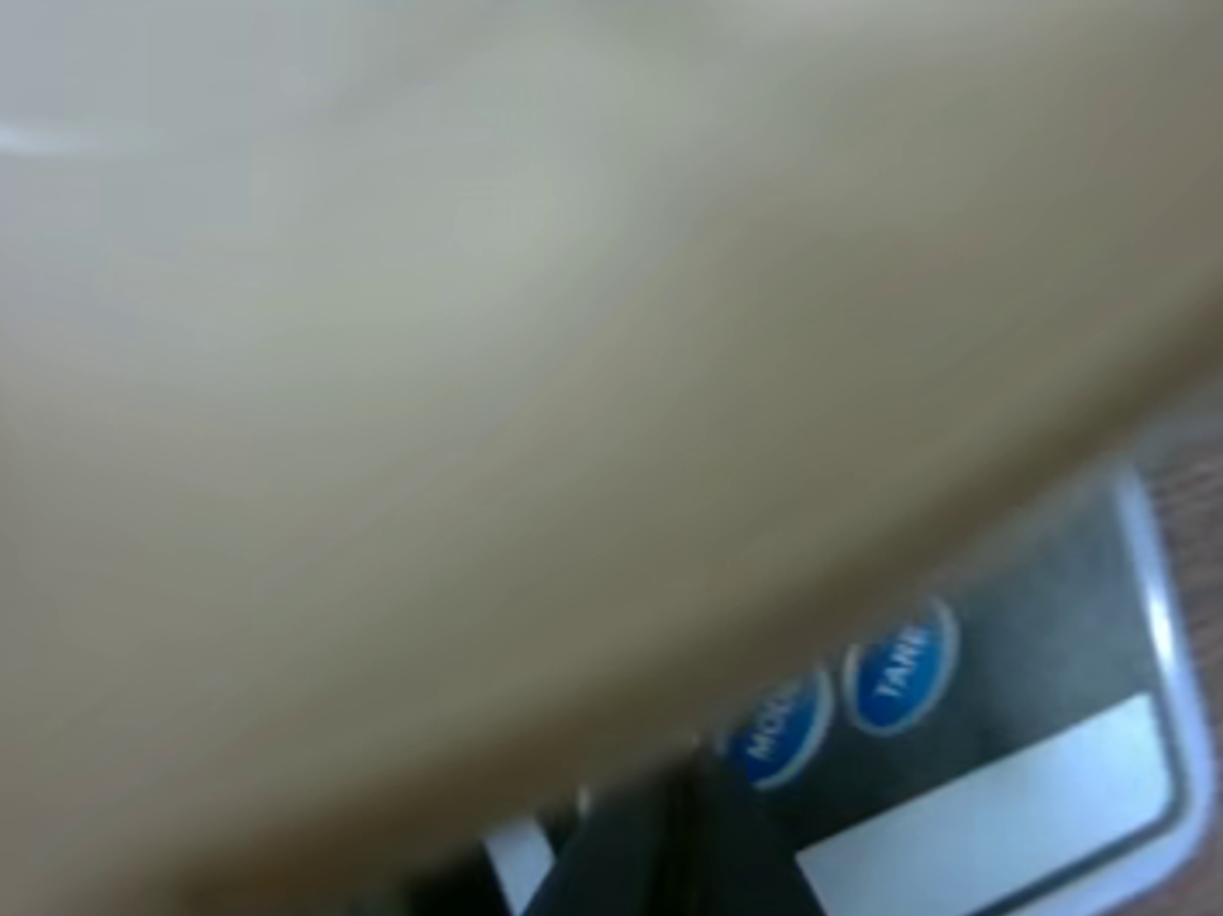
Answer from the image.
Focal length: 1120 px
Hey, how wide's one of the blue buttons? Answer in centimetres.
1.3 cm.
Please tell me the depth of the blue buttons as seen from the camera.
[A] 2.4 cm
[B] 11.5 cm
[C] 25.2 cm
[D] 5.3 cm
[B] 11.5 cm
